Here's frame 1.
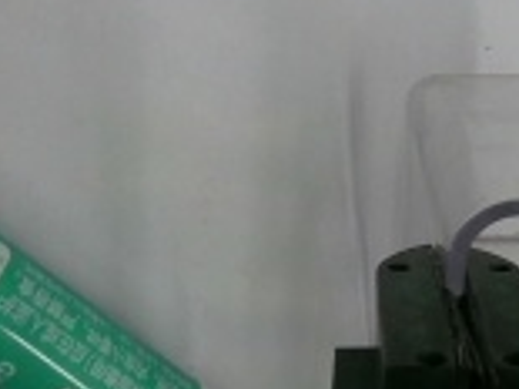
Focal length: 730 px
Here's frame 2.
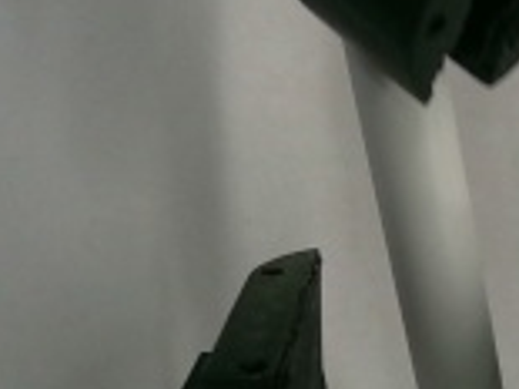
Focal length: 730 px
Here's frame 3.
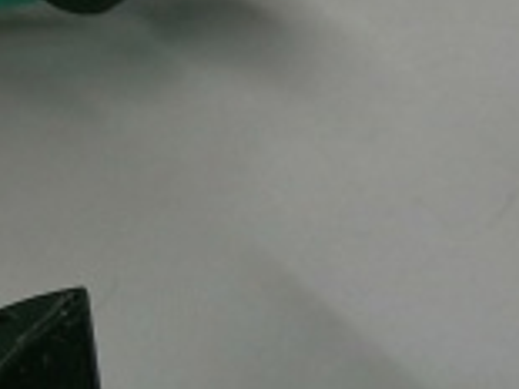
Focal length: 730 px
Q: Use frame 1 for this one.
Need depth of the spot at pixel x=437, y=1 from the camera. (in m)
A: About 0.203m.
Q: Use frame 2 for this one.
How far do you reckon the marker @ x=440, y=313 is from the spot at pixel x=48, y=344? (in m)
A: Just about 0.068m.
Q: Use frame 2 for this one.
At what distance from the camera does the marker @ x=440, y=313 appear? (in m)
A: Approximately 0.094m.
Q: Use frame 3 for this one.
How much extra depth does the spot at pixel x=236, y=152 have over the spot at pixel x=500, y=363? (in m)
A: I'd say 0.037m.
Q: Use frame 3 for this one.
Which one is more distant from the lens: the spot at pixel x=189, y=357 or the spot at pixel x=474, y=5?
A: the spot at pixel x=474, y=5
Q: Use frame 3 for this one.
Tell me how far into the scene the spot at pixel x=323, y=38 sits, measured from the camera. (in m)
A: The camera is 0.161m from the spot at pixel x=323, y=38.
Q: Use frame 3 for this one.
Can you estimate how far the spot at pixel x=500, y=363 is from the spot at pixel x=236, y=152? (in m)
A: About 0.067m.
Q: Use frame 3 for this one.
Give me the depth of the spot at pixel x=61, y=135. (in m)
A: 0.163m or so.
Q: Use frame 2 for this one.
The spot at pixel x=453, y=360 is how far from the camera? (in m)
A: I'd say 0.095m.
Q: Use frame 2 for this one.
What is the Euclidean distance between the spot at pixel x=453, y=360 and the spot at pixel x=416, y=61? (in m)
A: Around 0.041m, point to point.
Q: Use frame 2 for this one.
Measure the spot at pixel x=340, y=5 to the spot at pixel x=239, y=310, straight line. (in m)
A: roughly 0.035m
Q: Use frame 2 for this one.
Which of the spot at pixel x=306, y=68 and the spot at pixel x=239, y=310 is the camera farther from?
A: The spot at pixel x=306, y=68 sits farther back.
